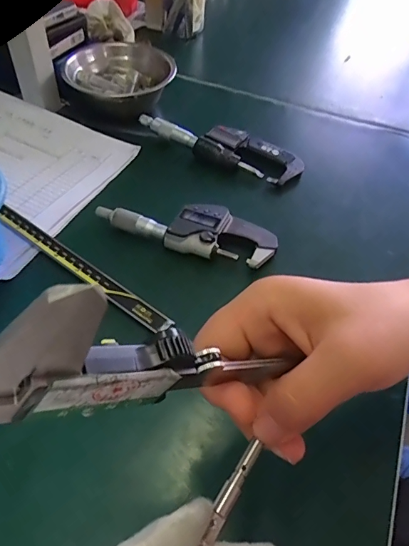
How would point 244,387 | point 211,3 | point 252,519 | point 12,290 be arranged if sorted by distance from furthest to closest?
point 211,3, point 12,290, point 252,519, point 244,387

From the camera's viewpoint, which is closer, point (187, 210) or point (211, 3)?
point (187, 210)

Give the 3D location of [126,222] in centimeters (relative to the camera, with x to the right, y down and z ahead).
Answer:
(-7.0, -4.5, 37.7)

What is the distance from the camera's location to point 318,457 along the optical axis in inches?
10.65

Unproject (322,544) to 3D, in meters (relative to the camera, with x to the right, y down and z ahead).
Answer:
(0.068, 0.157, 0.244)

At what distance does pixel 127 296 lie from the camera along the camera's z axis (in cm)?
33.7

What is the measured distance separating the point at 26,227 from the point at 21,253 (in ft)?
0.090

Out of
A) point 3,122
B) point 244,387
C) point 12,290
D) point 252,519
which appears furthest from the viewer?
point 3,122

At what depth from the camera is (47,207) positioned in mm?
396

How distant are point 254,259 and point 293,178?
0.130 metres

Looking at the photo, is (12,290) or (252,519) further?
(12,290)

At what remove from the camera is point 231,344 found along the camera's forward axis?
188 millimetres

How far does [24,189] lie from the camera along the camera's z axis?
41.0cm

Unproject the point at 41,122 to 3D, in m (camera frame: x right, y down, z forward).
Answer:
(-0.184, -0.170, 0.476)

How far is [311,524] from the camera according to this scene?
0.820 ft

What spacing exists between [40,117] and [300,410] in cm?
45.4

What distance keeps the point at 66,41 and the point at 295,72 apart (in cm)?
128.6

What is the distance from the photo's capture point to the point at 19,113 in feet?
1.580

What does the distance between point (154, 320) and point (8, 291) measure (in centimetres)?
12.8

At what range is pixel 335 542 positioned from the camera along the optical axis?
9.60 inches

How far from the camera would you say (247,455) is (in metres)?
0.177

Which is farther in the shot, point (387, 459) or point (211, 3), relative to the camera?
point (211, 3)
